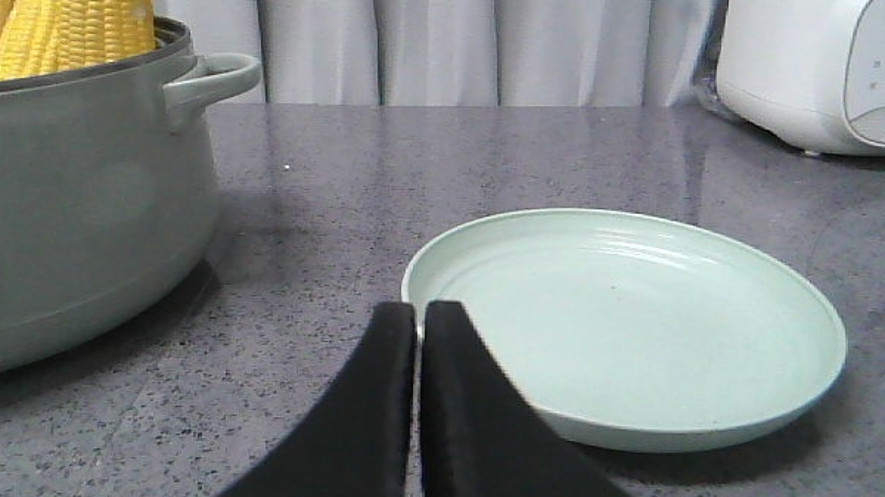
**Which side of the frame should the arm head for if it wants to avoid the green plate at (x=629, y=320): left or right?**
left

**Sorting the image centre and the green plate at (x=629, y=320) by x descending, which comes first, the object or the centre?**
the object

